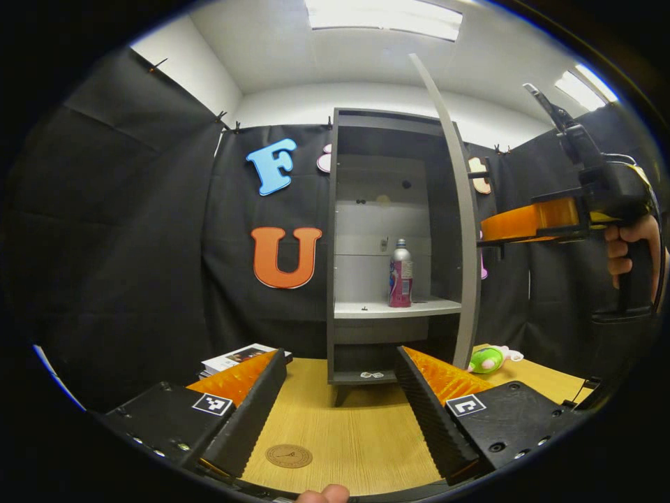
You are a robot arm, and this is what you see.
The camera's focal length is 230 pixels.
(1) Where along the depth axis is the point at <410, 409>, counting from the camera, in inches? Just the number.
Solution: 16.7
(2) Where in the image can you see the bottle?
Solution: <400, 274>
